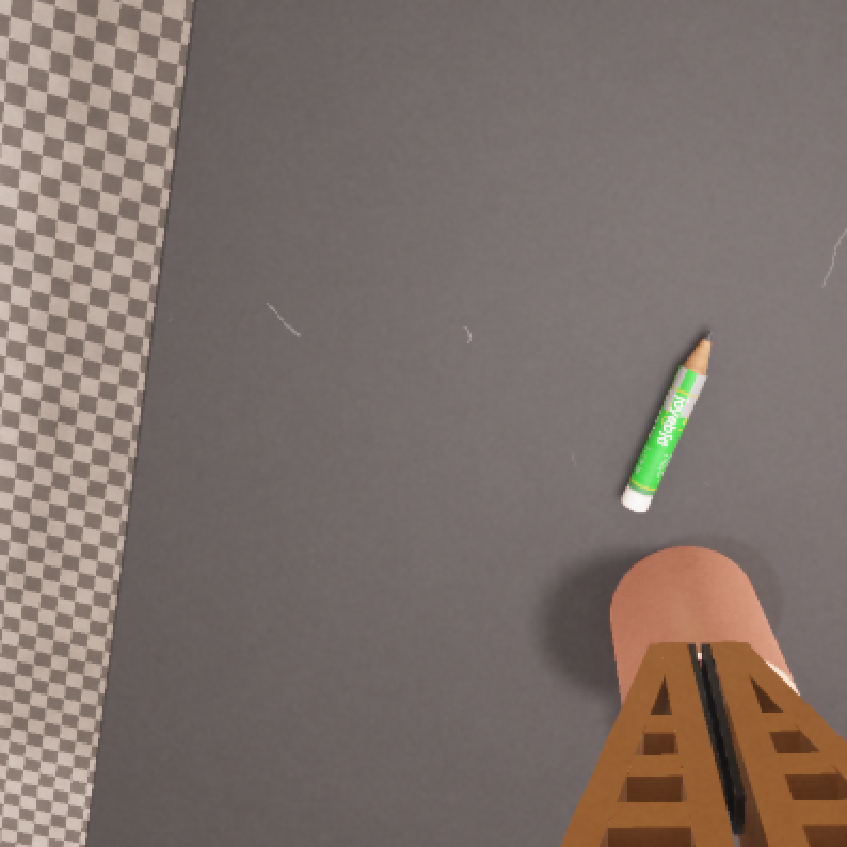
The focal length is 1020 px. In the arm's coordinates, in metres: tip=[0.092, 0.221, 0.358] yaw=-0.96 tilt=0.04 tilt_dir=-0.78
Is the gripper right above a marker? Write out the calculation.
Marker: pixel (668, 427)
Spot straight below the gripper: (582, 250)
Error right in the image ≈ 0.041 m
Error up in the image ≈ -0.085 m
Image right, in the arm's axes = (cos(yaw), sin(yaw)) = (cos(-0.96), sin(-0.96)) = (0.574, -0.819)
Image up, in the arm's axes = (-sin(yaw), cos(yaw)) = (0.819, 0.574)
Move = error right · image right + error up · image up = 0.041 · (0.574, -0.819) + (-0.085) · (0.819, 0.574) = (-0.046, -0.082) m
Goal = tip + move = (0.092, 0.221) + (-0.046, -0.082) = (0.046, 0.139) m
Distance to move = √((-0.046)² + (-0.082)²) = 0.094 m
Lined up (within 0.02 m)? 0.094 ≥ 0.02, so no
